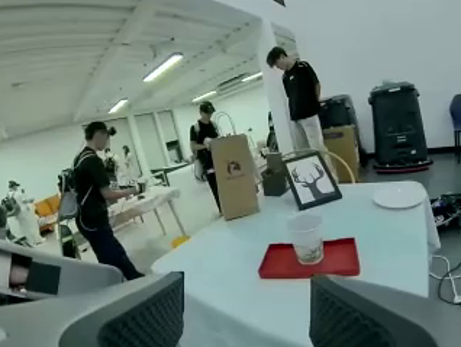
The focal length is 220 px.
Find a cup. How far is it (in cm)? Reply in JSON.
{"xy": [305, 228], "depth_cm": 42.2}
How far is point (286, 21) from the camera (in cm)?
315.5
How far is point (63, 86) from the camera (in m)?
3.090
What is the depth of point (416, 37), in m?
2.188
